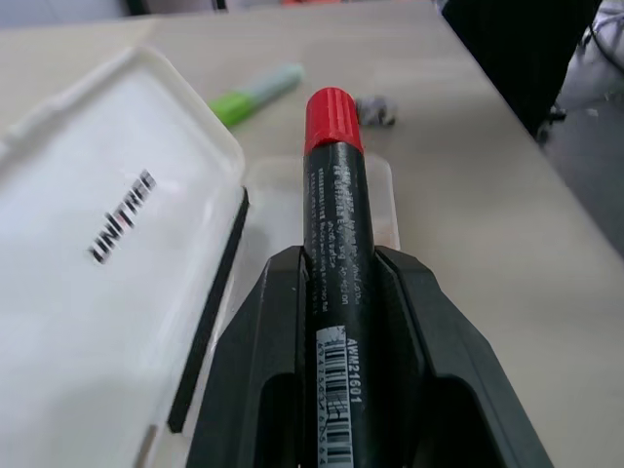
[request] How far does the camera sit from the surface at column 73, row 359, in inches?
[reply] 4.1 inches.
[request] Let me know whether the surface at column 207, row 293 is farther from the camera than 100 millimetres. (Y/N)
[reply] Y.
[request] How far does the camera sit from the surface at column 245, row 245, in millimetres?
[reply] 206 millimetres.
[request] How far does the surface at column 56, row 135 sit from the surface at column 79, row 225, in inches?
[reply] 1.2 inches.
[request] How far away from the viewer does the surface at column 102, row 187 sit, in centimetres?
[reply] 13.1 centimetres.
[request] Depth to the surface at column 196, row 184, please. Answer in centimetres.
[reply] 17.3 centimetres.
